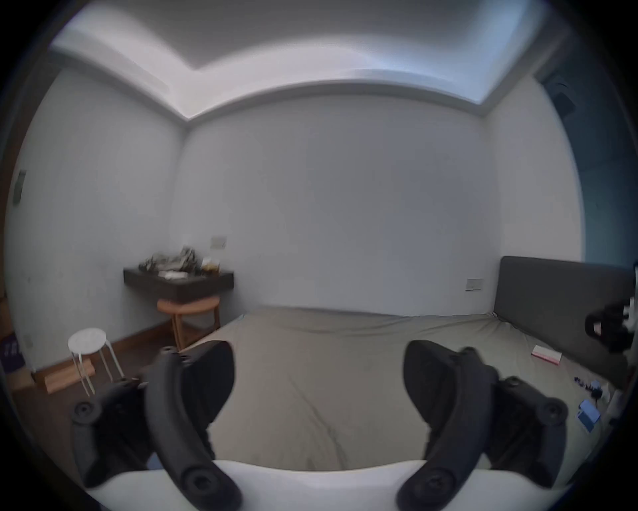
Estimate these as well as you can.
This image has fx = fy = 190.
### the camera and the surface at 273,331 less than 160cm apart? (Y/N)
Y

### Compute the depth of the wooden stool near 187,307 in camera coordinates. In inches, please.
37.2in

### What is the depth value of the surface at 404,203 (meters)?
1.270m

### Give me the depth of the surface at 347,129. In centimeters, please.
130.3cm

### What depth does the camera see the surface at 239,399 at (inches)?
18.7in

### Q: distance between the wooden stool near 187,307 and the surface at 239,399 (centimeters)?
73.0cm

